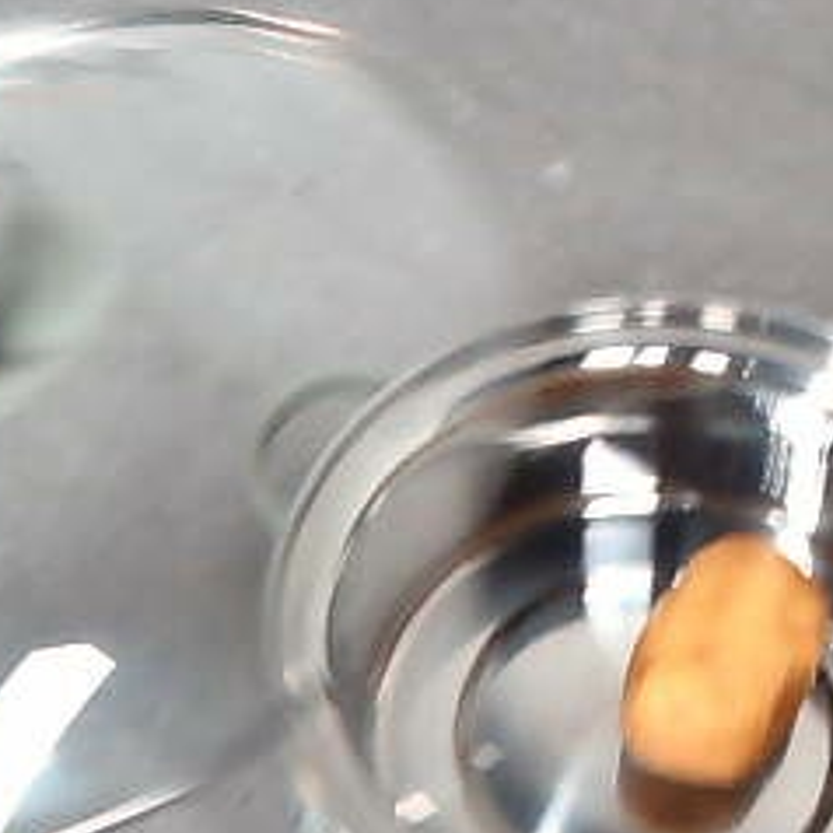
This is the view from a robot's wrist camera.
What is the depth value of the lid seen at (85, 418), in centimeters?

Approximately 69.6 cm.

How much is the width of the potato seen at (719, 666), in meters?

Approximately 0.055 m.

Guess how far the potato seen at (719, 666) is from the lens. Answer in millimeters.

I'd say 492 mm.

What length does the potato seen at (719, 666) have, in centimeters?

8.3 cm or so.

